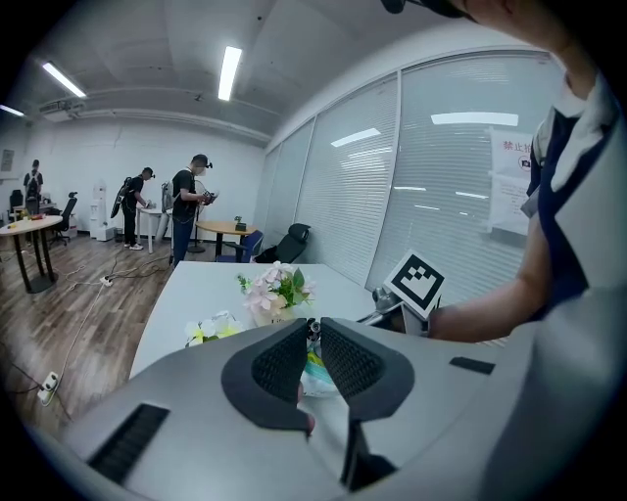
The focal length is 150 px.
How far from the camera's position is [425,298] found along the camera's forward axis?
0.453 feet

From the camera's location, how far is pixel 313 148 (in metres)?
1.520

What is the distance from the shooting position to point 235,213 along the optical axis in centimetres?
321.0

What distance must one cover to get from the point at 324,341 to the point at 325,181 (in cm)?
137.5

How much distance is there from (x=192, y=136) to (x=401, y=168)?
4119mm

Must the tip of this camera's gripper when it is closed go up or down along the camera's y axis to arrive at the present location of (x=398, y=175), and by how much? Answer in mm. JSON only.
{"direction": "up", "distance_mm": 470}

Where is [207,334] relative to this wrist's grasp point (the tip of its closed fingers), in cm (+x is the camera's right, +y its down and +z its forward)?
(-18.2, 9.1, 8.4)

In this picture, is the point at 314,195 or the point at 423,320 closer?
the point at 423,320

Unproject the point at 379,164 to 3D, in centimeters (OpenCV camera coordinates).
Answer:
(43.6, -53.5, 83.3)

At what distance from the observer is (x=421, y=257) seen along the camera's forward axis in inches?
6.38

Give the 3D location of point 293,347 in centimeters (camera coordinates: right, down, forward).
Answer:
(-1.2, 6.6, 8.5)

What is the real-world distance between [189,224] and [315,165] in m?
1.689

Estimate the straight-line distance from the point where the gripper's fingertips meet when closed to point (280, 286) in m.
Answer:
0.310

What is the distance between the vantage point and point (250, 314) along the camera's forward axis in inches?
17.71

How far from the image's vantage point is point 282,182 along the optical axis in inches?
84.43

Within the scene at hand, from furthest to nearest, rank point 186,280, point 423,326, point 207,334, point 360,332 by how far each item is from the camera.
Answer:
1. point 186,280
2. point 207,334
3. point 423,326
4. point 360,332

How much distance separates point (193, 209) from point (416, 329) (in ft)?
7.193

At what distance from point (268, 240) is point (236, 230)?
0.602 m

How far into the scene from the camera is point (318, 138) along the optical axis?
1.435 m

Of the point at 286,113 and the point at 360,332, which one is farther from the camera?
the point at 286,113

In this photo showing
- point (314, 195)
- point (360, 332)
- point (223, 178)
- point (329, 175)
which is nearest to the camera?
point (360, 332)

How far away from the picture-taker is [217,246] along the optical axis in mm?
1952

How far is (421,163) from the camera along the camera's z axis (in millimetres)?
617

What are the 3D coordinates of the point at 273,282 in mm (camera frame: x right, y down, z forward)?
(-105, 96, 392)

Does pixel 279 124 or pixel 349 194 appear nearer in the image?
pixel 349 194

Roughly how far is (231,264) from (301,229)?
75.5 centimetres

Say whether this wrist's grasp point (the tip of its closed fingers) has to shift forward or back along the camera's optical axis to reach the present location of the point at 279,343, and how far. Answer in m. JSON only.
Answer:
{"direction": "back", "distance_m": 0.037}
